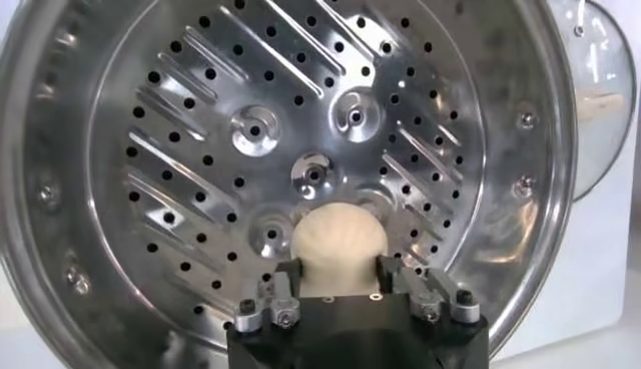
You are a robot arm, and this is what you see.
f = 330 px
Query: Of pixel (114,29) and pixel (592,34), which has the smaller depth?
a: pixel (114,29)
b: pixel (592,34)
Result: a
Query: Of pixel (37,280) and pixel (205,250), which has the smaller depth?
a: pixel (37,280)
b: pixel (205,250)
Result: a
Query: Of pixel (71,343) and pixel (230,208), which has the smaller depth?
a: pixel (230,208)
b: pixel (71,343)
Result: b
Query: Say the depth of pixel (122,237).
a: 204mm
b: 652mm
c: 114mm
d: 365mm
Result: a
